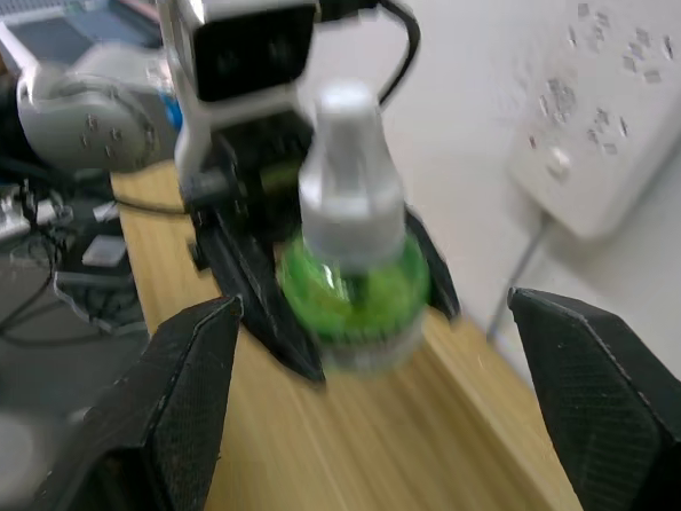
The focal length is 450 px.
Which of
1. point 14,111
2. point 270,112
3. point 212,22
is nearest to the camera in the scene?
point 212,22

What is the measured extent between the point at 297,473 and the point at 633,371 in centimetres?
30.2

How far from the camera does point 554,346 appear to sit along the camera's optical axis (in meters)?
0.086

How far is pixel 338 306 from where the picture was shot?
116 millimetres

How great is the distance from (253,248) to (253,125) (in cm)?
5.4

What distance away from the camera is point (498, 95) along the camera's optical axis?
341 mm

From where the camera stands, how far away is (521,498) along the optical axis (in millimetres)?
322

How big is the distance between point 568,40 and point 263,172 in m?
0.206

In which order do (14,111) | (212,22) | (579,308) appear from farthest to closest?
(14,111), (212,22), (579,308)

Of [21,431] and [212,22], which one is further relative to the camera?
[21,431]

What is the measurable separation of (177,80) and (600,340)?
0.507 feet

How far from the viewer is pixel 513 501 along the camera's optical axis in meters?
0.321

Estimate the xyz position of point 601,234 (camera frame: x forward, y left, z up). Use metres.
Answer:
(0.267, -0.158, 0.013)

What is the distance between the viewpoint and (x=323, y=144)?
3.61 inches

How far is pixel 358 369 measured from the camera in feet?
0.410

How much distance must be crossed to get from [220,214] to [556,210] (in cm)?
22.5

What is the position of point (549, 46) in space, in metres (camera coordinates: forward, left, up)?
(0.265, -0.126, 0.125)

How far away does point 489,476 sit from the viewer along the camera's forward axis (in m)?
0.332

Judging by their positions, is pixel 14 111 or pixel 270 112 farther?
pixel 14 111

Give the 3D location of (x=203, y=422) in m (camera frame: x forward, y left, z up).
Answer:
(0.076, 0.023, -0.028)

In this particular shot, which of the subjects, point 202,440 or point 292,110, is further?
point 292,110

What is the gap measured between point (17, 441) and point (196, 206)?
0.363 m

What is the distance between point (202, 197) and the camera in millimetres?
153
